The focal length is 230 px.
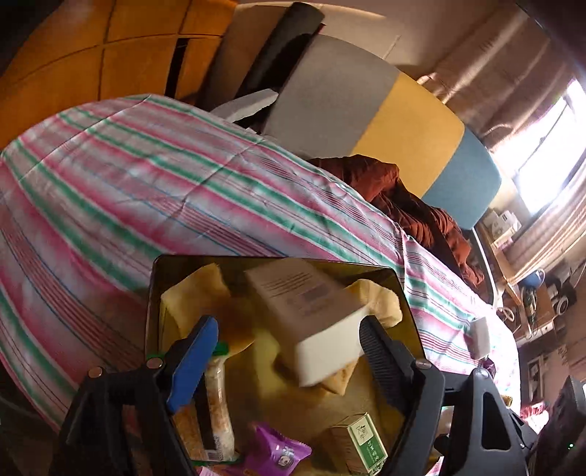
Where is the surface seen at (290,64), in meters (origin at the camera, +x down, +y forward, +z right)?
(-0.796, 0.686, 0.012)

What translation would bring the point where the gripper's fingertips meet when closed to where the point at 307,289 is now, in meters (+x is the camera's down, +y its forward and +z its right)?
(-0.007, 0.052, 0.016)

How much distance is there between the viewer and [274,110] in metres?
0.786

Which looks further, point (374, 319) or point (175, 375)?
point (374, 319)

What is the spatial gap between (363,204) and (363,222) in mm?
64

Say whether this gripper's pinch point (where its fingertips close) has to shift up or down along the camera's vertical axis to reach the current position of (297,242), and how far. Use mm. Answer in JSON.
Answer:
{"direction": "up", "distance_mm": 52}

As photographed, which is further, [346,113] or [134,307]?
[346,113]

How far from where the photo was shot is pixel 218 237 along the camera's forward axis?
0.855 ft

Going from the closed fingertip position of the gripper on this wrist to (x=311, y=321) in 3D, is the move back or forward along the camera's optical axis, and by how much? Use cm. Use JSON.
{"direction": "forward", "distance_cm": 2.7}

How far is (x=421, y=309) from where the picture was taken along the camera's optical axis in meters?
0.335

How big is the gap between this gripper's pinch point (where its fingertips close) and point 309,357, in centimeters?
4.5

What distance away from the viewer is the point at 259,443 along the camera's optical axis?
13.3cm

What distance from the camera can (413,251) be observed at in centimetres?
42.8

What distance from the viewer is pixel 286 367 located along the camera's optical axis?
8.08 inches

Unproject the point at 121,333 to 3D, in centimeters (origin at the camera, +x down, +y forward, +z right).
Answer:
(7.2, 15.9, -15.5)

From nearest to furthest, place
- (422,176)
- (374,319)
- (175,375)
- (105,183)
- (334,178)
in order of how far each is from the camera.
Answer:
(175,375)
(374,319)
(105,183)
(334,178)
(422,176)

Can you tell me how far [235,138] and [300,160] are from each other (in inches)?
5.46

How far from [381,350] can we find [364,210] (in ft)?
1.235

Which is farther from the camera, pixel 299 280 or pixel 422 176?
pixel 422 176

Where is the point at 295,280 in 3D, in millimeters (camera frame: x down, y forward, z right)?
(21, 192, 6)

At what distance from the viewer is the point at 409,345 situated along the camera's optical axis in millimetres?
231

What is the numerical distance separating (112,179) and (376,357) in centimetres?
36.4

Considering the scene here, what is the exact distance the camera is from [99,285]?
0.557 ft

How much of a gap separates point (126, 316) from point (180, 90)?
41.73 inches

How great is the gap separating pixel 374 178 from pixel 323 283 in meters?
0.437

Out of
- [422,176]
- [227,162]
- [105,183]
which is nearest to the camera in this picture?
[105,183]

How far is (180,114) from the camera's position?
381 mm
